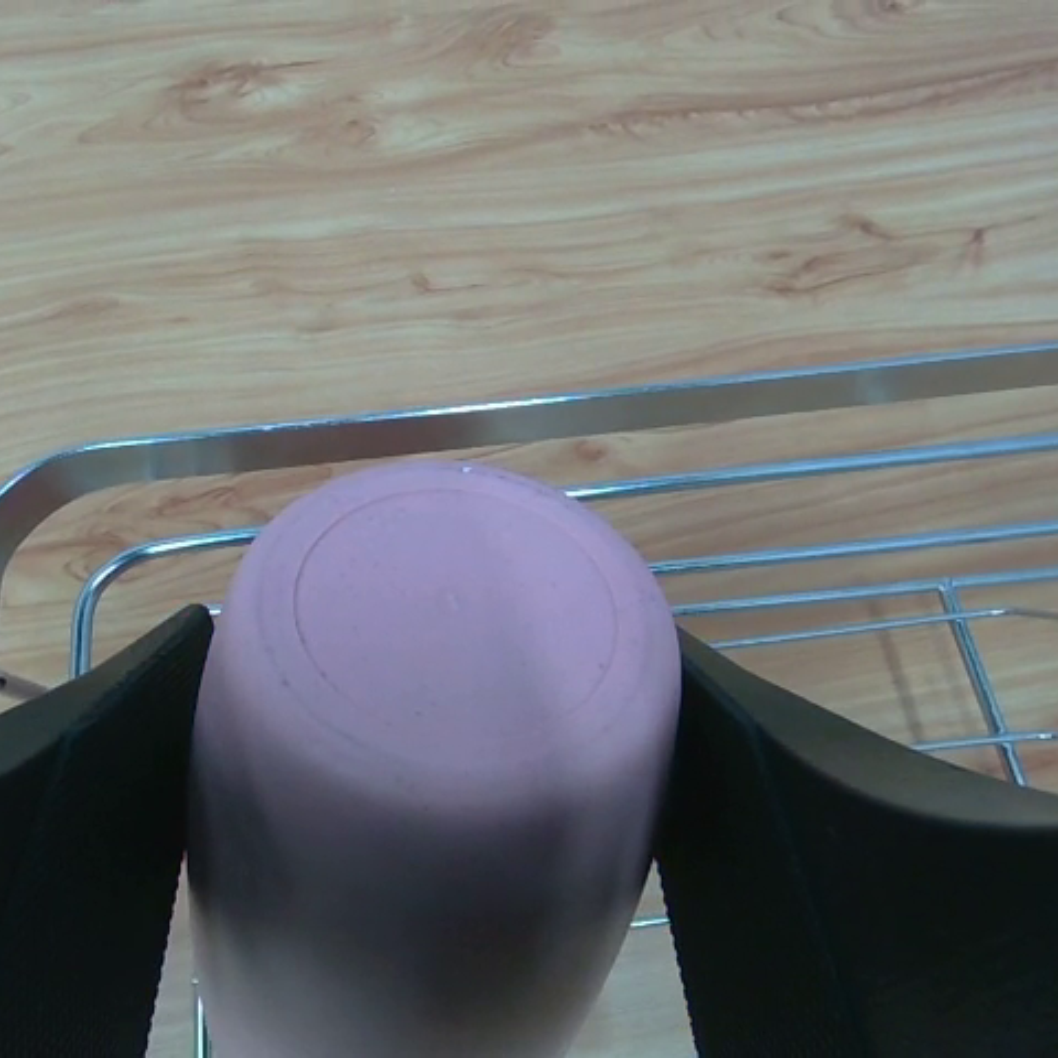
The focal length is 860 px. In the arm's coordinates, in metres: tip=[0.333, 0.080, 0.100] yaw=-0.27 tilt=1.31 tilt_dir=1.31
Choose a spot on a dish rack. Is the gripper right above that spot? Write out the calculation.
Dish rack: pixel (937, 605)
Where the gripper would land: (420, 641)
Error right in the image ≈ 0.148 m
Error up in the image ≈ 0.040 m
Image right, in the arm's axes = (cos(yaw), sin(yaw)) = (cos(-0.27), sin(-0.27)) = (0.964, -0.267)
Image up, in the arm's axes = (-sin(yaw), cos(yaw)) = (0.267, 0.964)
Move = error right · image right + error up · image up = 0.148 · (0.964, -0.267) + 0.040 · (0.267, 0.964) = (0.153, -0.001) m
Goal = tip + move = (0.333, 0.080) + (0.153, -0.001) = (0.486, 0.079) m
Length of the move = √(0.153² + (-0.001)²) = 0.153 m
Lined up (within 0.02 m)? 0.153 ≥ 0.02, so no
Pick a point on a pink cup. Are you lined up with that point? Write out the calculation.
Pink cup: pixel (444, 677)
Where the gripper would land: (420, 641)
Error right in the image ≈ 0.003 m
Error up in the image ≈ -0.023 m
Image right, in the arm's axes = (cos(yaw), sin(yaw)) = (cos(-0.27), sin(-0.27)) = (0.964, -0.267)
Image up, in the arm's axes = (-sin(yaw), cos(yaw)) = (0.267, 0.964)
Move = error right · image right + error up · image up = 0.003 · (0.964, -0.267) + (-0.023) · (0.267, 0.964) = (-0.003, -0.023) m
Goal = tip + move = (0.333, 0.080) + (-0.003, -0.023) = (0.330, 0.057) m
Length of the move = √((-0.003)² + (-0.023)²) = 0.023 m
Lined up (within 0.02 m)? 0.023 ≥ 0.02, so no
